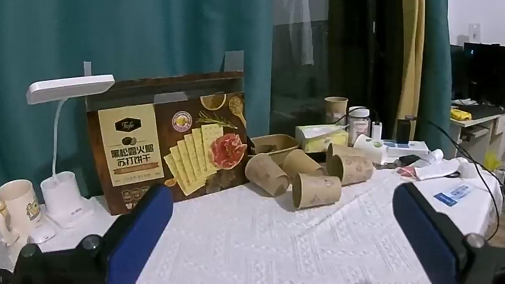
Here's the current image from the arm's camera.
- A crop window is centered on the brown paper cup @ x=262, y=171. To re-center it on the white lamp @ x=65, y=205, which way should it slide, left or right?
[1] right
[2] left
- [2] left
- With the photo rotated by two full turns, is the white lamp to the left or right of the brown paper cup?
[1] left
[2] right
- [1] left
